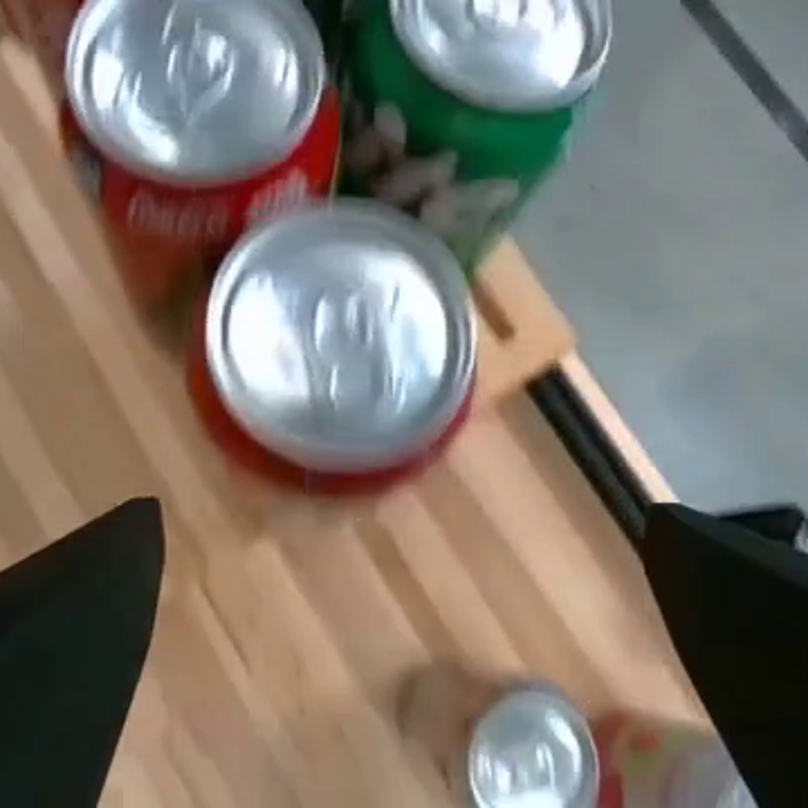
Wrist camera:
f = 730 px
If this photo were rotated 90 degrees clockwise, would the red-and-white can @ (200, 113) end up below or above the silver can @ (335, 315)?
Options: above | below
-> above
In standard image coordinates, is the x value of the red-and-white can @ (200, 113) less than half the image width?
Options: no | yes
-> yes
